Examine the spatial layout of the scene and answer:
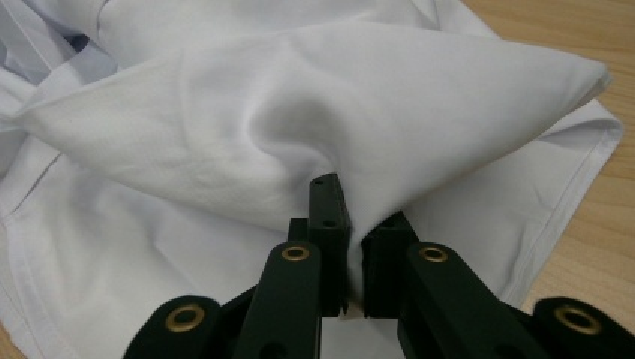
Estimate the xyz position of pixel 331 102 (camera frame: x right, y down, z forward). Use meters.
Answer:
(0.005, -0.025, 0.107)

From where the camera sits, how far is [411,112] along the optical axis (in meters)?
0.101

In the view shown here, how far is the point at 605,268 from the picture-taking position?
128 mm

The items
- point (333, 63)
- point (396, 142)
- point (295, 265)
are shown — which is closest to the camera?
point (295, 265)

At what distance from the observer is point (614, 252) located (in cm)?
13.1

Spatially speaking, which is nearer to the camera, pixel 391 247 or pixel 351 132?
pixel 391 247

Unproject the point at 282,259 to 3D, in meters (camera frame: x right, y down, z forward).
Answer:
(-0.007, 0.017, 0.068)

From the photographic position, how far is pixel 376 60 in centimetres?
11.6

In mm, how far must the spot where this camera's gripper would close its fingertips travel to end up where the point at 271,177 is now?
28

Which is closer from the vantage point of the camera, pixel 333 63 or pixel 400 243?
pixel 400 243

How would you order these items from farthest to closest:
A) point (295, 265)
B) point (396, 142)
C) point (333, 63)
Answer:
point (333, 63), point (396, 142), point (295, 265)

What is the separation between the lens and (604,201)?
0.144 meters

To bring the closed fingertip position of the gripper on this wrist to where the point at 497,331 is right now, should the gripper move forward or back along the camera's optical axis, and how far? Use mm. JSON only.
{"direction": "back", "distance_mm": 64}

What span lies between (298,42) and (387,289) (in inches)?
3.91

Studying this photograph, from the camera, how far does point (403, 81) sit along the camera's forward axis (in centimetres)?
10.9

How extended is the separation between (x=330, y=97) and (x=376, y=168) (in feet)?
0.097

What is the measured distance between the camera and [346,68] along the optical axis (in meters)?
0.116

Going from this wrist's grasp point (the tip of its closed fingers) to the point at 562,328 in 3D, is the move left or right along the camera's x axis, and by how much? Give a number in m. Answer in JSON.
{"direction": "right", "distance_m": 0.030}

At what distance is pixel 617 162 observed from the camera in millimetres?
154

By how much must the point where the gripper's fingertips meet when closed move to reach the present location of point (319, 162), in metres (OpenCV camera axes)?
(-0.008, -0.013, 0.008)

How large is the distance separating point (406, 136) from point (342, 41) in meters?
0.052

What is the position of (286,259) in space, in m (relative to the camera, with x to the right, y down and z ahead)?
(-0.006, 0.017, 0.068)

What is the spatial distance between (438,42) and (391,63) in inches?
0.87

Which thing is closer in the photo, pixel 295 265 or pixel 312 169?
pixel 295 265

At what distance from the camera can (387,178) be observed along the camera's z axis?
95 mm
